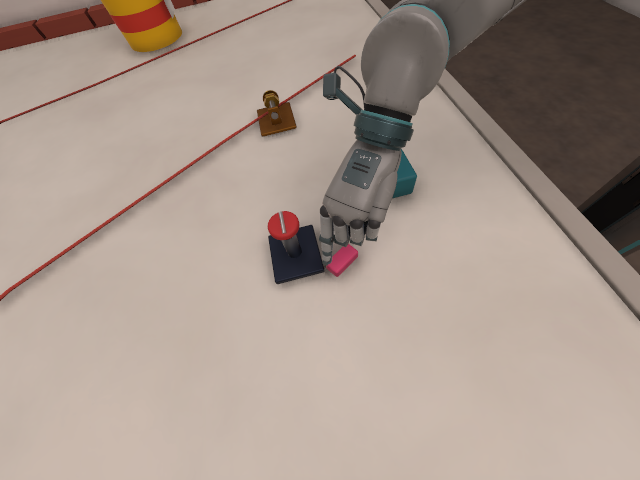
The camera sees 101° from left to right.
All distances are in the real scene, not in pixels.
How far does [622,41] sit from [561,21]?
0.452 meters

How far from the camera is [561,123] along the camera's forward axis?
5.052 ft

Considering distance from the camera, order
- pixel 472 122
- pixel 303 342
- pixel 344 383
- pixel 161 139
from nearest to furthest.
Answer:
pixel 344 383 → pixel 303 342 → pixel 472 122 → pixel 161 139

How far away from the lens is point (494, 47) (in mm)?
2007

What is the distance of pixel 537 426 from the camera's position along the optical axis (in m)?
0.299

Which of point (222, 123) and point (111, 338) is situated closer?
point (111, 338)

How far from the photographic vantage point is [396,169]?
0.297 meters

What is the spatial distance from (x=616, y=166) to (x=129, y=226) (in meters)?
2.091

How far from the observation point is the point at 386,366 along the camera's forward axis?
34.7 centimetres

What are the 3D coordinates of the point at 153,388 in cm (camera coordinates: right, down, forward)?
(-23.0, 20.5, 36.5)

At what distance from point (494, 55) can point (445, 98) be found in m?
1.977

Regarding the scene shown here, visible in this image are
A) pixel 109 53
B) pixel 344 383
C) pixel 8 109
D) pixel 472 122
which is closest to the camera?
pixel 344 383

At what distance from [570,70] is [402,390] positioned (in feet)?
8.237

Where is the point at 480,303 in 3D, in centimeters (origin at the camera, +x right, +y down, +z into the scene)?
(22.6, 9.0, 37.3)

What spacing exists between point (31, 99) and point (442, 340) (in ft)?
4.288

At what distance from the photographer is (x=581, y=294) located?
0.364 metres

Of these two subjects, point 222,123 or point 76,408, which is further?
point 222,123

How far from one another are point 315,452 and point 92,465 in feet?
0.918

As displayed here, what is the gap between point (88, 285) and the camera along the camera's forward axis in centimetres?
46.1

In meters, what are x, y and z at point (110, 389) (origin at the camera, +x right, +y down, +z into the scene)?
(-0.294, 0.210, 0.371)

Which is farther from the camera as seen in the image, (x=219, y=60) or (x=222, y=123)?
(x=219, y=60)

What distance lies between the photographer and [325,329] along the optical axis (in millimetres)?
379

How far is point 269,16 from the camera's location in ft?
3.096
